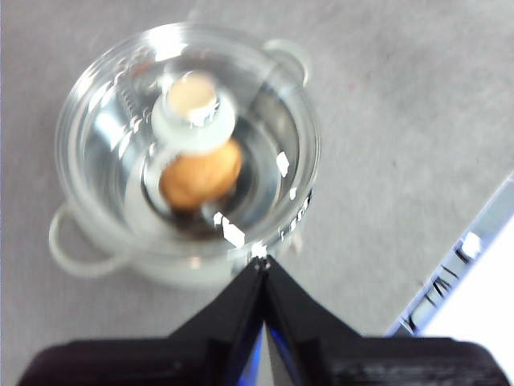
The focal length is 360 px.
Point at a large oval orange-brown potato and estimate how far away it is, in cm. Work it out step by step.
Pixel: (195, 180)
Opposite edges: (160, 192), (241, 165)
Size in the image = √((241 − 160)² + (192 − 165)²) = 85 px
Real size ≈ 9.8 cm
Depth = focal length × real size ÷ size in the image = 360 × 9.8 ÷ 85 = 41.5 cm
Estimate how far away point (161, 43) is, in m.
0.369
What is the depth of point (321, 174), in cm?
49.9
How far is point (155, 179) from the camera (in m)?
0.432
